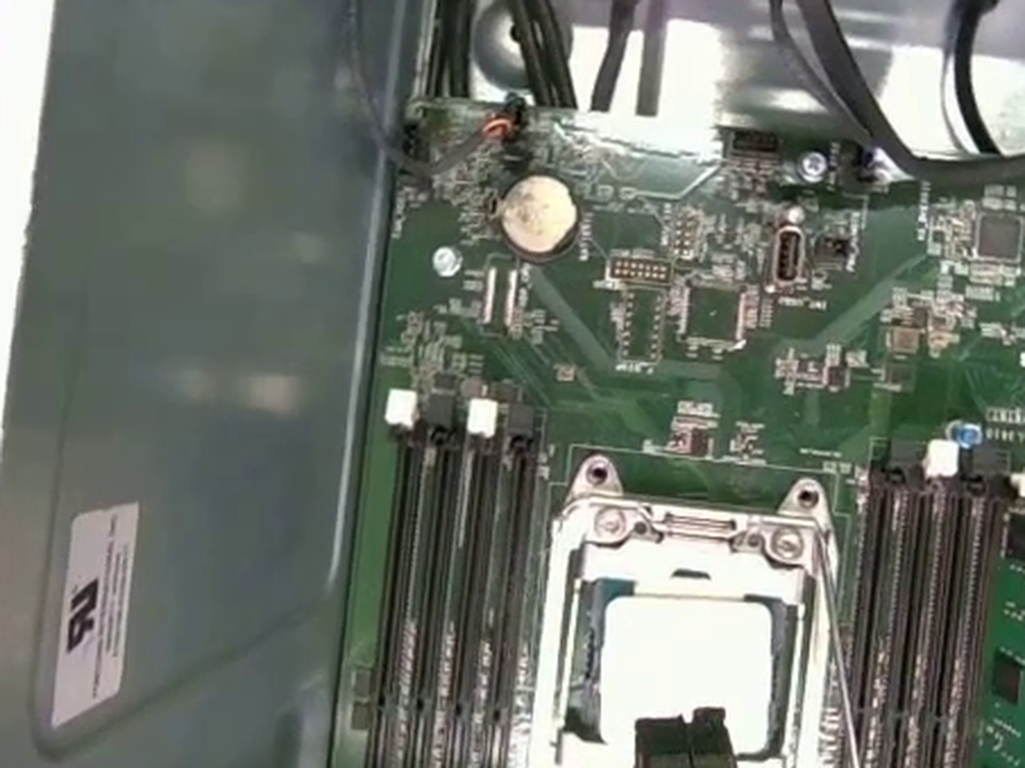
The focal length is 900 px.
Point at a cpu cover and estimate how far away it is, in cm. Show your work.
Position in the image: (695, 533)
Endpoints: (543, 640), (831, 649)
Apparent span = √((831 − 543)² + (649 − 640)²) = 288 px
True span ≈ 7.5 cm
Depth = focal length × true span ÷ apparent span = 900 × 7.5 ÷ 288 = 23.4 cm
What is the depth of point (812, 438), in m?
0.239
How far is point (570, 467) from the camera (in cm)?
23.9
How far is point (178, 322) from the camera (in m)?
0.143
